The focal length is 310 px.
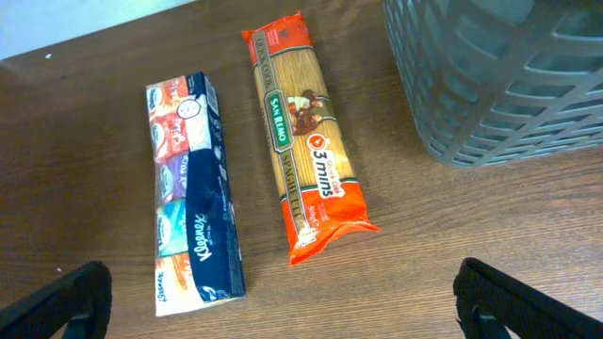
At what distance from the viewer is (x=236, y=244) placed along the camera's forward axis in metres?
0.338

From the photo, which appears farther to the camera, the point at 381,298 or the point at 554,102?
the point at 381,298

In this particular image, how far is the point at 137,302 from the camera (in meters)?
0.348

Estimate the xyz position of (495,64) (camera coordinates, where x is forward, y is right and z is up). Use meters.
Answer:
(0.137, 0.087, 0.048)

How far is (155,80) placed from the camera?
1.480ft

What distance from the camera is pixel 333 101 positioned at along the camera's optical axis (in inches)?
14.96

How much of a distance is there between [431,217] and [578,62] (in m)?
0.216

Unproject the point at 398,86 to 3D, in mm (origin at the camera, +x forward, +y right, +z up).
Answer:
(369, 116, 102)

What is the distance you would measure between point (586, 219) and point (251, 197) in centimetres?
33.7

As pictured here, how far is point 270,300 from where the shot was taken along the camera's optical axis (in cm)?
31.9

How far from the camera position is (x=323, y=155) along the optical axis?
32.3 centimetres

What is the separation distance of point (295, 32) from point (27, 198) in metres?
0.439

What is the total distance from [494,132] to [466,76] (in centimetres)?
5.7

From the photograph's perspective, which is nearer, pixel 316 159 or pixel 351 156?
pixel 316 159

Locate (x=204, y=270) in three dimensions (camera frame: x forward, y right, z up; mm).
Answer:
(284, -91, -94)

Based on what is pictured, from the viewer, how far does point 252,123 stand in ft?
1.289

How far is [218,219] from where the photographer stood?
0.306 m

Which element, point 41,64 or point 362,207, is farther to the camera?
point 41,64

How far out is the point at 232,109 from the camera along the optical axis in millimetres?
407

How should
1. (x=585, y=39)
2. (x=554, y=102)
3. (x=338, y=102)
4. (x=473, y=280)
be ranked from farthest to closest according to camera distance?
(x=338, y=102), (x=554, y=102), (x=585, y=39), (x=473, y=280)

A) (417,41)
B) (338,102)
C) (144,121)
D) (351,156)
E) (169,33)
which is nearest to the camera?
(417,41)

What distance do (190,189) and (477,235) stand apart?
291 millimetres

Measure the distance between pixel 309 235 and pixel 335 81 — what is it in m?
0.202
